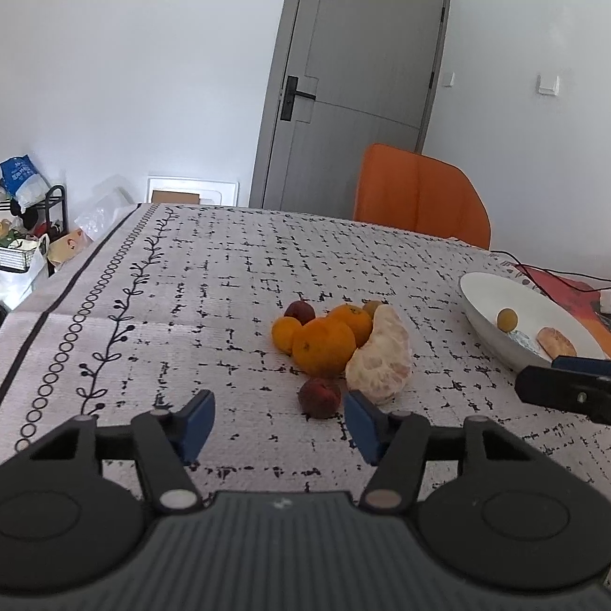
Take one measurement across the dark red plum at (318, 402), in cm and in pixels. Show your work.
Real size ~ 2.4 cm
Endpoints: (317, 418), (321, 379)
Size in the image = sqrt((321 - 317)**2 + (418 - 379)**2) = 39 px
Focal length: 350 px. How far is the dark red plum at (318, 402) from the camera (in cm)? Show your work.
Distance = focal length * real size / size in the image = 350 * 2.4 / 39 = 21.5 cm
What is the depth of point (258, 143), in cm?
157.3
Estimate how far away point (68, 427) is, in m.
0.08
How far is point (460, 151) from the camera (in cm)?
136.7
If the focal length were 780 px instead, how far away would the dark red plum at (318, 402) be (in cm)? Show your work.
Distance = focal length * real size / size in the image = 780 * 2.4 / 39 = 48.0 cm
